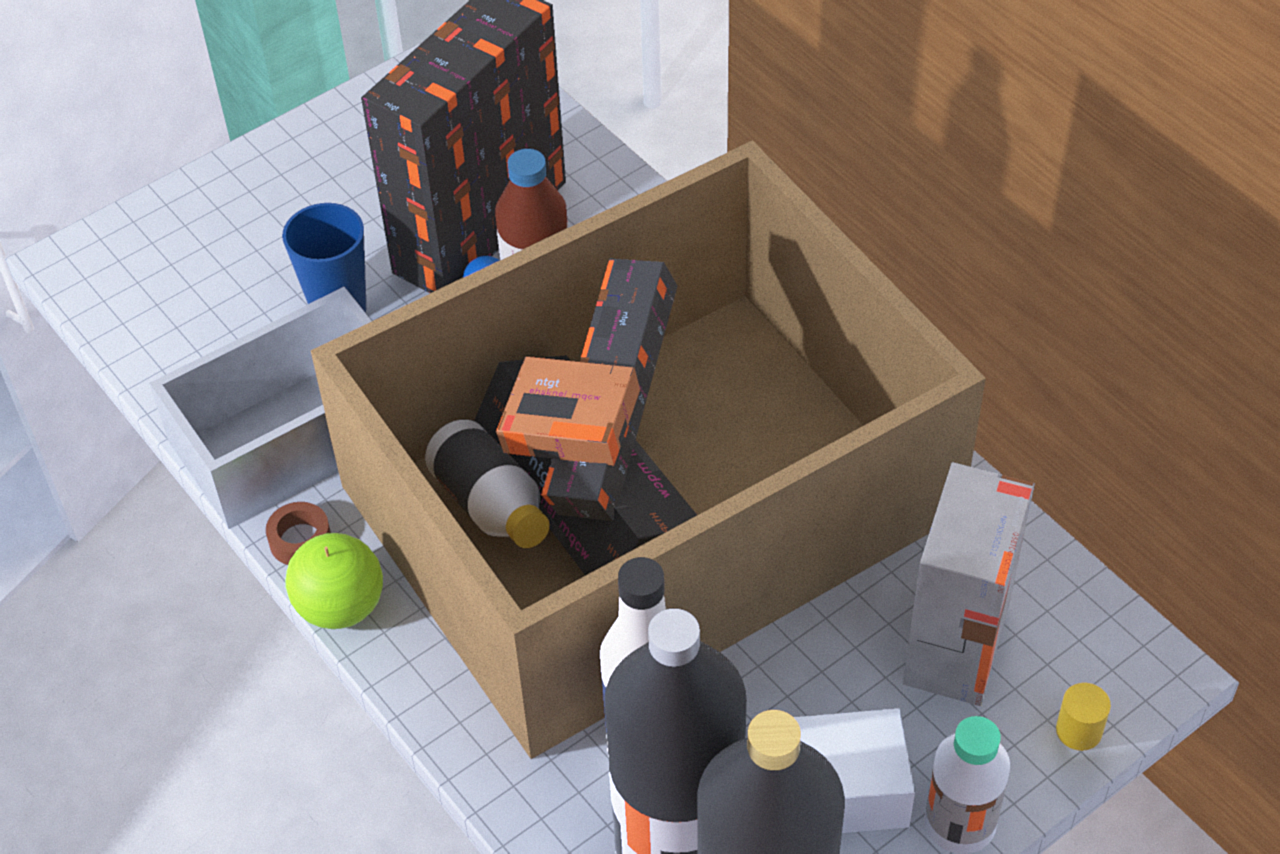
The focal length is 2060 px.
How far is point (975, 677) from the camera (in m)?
1.50
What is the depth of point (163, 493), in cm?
272.4
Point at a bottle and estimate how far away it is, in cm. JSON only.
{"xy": [487, 483], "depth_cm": 155.4}
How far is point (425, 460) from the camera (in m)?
1.69
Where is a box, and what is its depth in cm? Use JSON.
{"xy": [623, 344], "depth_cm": 156.1}
